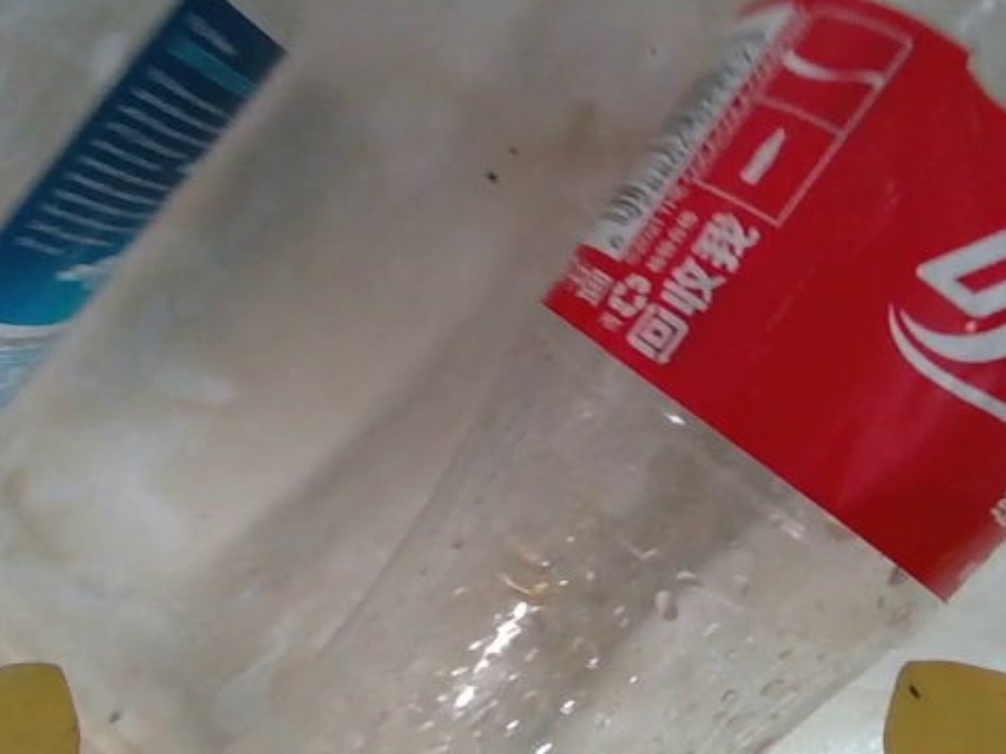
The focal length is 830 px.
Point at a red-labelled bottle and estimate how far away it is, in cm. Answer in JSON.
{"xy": [835, 319], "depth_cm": 8.2}
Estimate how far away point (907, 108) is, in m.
0.081
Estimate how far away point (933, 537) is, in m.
0.084
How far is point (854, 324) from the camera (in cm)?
8.2
